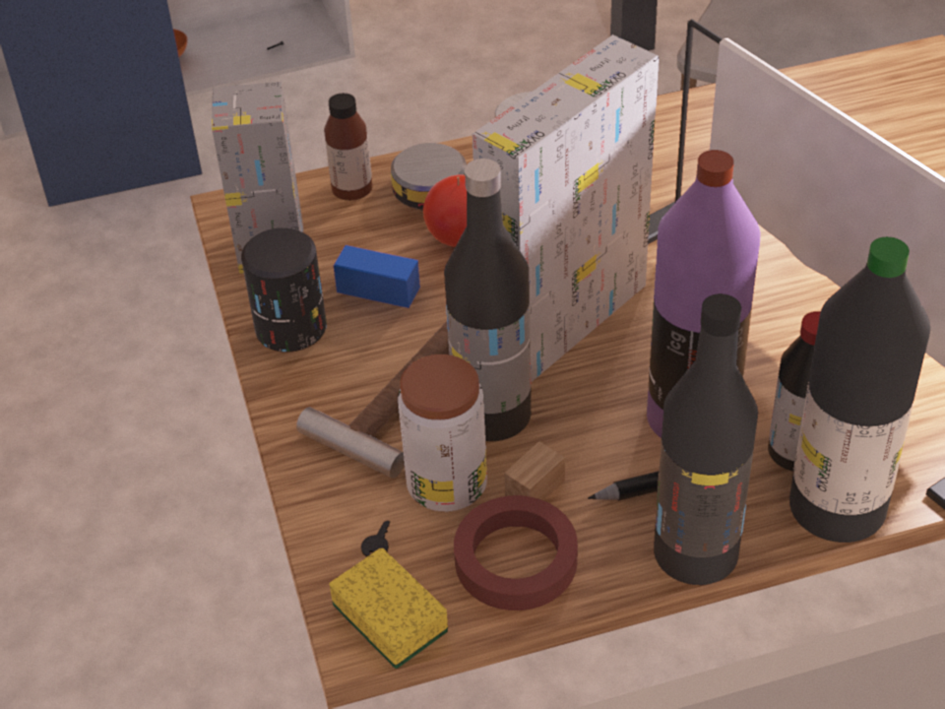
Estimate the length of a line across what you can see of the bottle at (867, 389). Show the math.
Physical size ≈ 8.6 cm
Edge pixels: (809, 376), (913, 401)
Apparent size = sqrt((913 - 809)^2 + (401 - 376)^2) = 107 px
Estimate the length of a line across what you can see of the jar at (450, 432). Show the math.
Physical size ≈ 7.2 cm
Edge pixels: (402, 435), (483, 430)
Apparent size = sqrt((483 - 402)^2 + (435 - 430)^2) = 81 px
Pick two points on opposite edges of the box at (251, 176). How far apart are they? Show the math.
Physical size ≈ 7.5 cm
Edge pixels: (221, 181), (294, 170)
Apparent size = sqrt((294 - 221)^2 + (181 - 170)^2) = 74 px
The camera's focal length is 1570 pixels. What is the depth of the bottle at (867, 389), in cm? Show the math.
Distance = focal length * physical size / apparent size = 1570 * 8.6 / 107 = 126.2 cm
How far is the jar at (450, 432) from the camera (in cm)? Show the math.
Distance = focal length * physical size / apparent size = 1570 * 7.2 / 81 = 139.6 cm
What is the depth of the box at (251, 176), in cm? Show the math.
Distance = focal length * physical size / apparent size = 1570 * 7.5 / 74 = 159.1 cm
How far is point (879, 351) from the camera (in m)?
1.238
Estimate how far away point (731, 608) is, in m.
2.487
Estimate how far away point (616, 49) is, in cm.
145.3
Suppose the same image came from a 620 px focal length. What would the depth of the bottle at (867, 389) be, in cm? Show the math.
Distance = focal length * physical size / apparent size = 620 * 8.6 / 107 = 49.8 cm
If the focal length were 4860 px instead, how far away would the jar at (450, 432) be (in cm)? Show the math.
Distance = focal length * physical size / apparent size = 4860 * 7.2 / 81 = 432.0 cm
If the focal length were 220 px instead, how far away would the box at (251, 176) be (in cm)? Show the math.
Distance = focal length * physical size / apparent size = 220 * 7.5 / 74 = 22.3 cm
